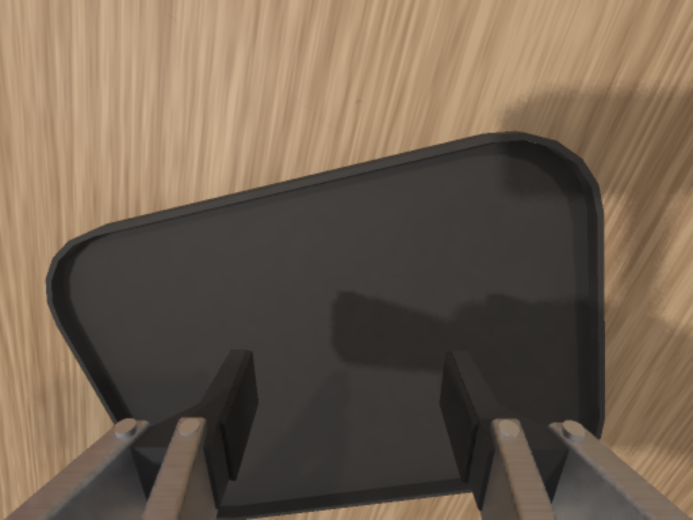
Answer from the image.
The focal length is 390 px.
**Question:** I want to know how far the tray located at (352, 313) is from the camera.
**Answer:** 188 mm

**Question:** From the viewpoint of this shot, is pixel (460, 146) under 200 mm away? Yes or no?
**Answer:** yes

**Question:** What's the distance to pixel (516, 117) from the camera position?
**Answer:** 155 mm

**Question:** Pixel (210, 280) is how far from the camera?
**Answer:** 185 mm

